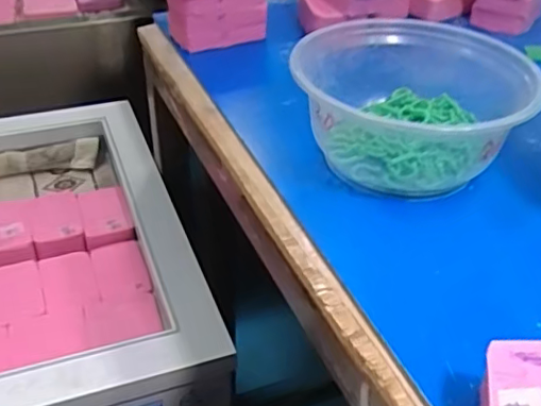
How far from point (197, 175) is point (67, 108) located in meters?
0.257

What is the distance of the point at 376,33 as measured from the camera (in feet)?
1.293

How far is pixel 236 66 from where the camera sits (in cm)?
48.4

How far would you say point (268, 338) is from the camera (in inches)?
44.04

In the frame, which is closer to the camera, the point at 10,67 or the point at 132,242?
the point at 132,242

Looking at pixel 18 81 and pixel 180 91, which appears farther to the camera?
pixel 18 81

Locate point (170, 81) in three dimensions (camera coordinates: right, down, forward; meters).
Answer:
(-0.076, -0.093, 0.481)

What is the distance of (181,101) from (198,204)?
53.6cm

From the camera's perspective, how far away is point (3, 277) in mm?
551

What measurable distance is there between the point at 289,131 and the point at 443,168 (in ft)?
0.345

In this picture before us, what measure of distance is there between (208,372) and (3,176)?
366 millimetres

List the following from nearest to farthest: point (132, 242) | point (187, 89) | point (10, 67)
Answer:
point (187, 89) → point (132, 242) → point (10, 67)

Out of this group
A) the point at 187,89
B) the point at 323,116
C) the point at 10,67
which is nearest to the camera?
the point at 323,116

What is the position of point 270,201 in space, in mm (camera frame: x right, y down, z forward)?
(0, -1, 349)

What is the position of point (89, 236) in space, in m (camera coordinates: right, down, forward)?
(-0.167, 0.031, 0.583)

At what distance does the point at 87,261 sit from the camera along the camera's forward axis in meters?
0.575

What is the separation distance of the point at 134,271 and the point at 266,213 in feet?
0.839

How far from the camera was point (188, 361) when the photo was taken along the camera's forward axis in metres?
0.449

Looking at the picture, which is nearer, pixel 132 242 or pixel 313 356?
pixel 132 242

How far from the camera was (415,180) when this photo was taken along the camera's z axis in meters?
0.344

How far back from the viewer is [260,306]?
44.36 inches

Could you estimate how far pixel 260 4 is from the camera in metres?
0.502

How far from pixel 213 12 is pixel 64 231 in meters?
0.245
